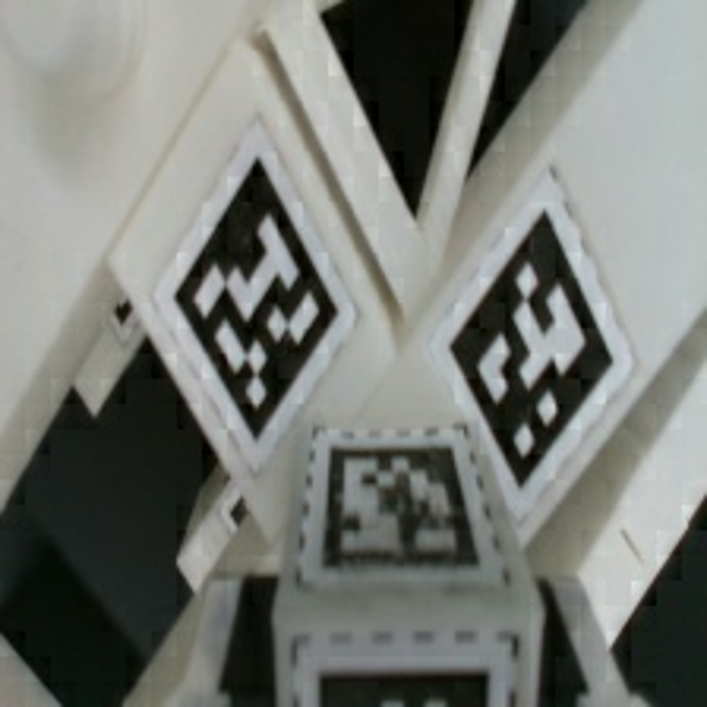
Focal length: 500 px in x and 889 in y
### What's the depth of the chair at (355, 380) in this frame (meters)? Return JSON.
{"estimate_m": 0.085}

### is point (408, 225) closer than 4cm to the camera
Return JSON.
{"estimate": false}

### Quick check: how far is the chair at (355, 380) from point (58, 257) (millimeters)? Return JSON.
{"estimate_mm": 50}

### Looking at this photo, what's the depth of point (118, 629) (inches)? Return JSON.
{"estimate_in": 8.2}

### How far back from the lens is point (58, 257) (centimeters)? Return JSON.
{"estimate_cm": 8.2}

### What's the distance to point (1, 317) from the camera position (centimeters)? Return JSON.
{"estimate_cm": 8.3}

